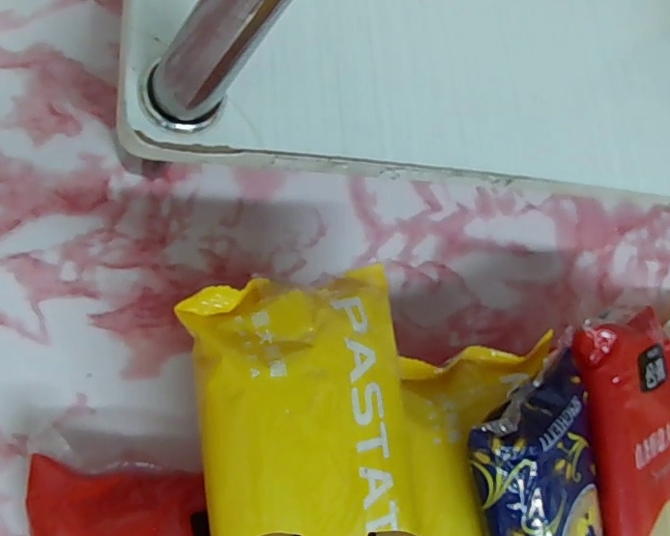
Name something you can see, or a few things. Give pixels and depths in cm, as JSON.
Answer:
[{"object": "yellow pack", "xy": [303, 395], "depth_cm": 20.9}]

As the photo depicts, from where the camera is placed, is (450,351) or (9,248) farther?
(450,351)

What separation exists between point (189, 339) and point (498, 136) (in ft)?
0.529

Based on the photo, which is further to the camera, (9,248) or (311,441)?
(9,248)

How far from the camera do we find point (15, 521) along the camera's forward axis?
0.218 meters

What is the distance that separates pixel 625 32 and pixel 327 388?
0.991 feet

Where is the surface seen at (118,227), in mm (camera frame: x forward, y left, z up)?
(261, 90, 16)

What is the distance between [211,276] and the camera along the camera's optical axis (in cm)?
27.8

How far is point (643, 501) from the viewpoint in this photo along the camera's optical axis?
0.892ft

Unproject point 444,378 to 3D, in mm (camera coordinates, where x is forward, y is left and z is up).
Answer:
(267, -45, -46)

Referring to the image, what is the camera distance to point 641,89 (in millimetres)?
356

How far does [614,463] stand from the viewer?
27.0cm

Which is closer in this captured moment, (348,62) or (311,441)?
(311,441)

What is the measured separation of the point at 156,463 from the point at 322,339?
9.5cm

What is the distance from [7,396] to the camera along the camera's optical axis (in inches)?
8.94

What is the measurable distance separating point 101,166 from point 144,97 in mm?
68

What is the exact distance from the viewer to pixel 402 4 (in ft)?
0.892

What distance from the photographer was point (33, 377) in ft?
0.766
